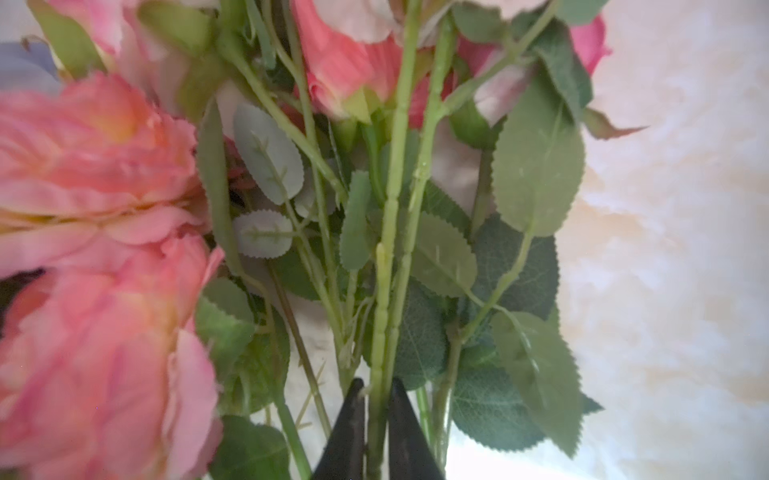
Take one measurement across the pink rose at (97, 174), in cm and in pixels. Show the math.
Actual size ≈ 5.5 cm
Opposite edges: (90, 77), (105, 269)
Apparent size = sqrt((105 - 90)^2 + (269 - 77)^2) = 193 px
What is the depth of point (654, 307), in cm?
10.9
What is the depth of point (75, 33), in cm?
8.8
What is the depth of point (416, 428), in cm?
6.9
